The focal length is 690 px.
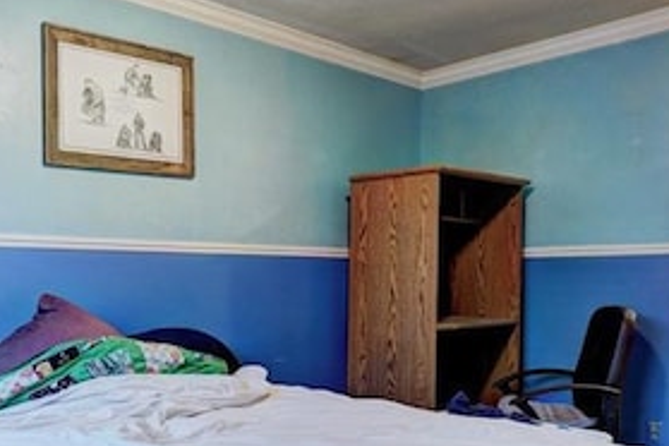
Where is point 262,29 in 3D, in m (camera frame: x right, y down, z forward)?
(-0.37, -0.95, 3.56)

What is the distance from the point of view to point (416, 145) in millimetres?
4493

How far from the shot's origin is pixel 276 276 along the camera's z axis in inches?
140

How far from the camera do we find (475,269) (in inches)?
162

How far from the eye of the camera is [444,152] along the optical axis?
440cm

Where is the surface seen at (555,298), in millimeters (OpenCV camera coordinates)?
(1191, 428, 3872)

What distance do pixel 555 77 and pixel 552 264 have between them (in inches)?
39.9

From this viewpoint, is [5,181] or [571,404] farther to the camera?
[571,404]

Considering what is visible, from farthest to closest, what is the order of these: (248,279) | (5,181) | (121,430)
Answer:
1. (248,279)
2. (5,181)
3. (121,430)

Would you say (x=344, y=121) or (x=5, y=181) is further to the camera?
(x=344, y=121)

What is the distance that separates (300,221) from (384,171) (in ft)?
1.96

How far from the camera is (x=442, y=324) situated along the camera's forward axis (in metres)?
3.46

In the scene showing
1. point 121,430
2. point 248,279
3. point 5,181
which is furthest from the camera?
point 248,279

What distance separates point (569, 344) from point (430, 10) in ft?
6.15

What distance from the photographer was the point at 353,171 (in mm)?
4028

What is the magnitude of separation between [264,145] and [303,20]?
0.64 m

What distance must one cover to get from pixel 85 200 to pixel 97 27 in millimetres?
728

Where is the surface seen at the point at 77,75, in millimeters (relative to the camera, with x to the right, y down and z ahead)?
(-1057, -595, 2839)

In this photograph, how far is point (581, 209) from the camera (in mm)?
3811

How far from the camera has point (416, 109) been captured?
4509 mm

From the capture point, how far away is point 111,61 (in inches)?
116

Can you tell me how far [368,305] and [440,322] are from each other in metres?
0.39

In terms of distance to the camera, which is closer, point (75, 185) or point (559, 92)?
point (75, 185)
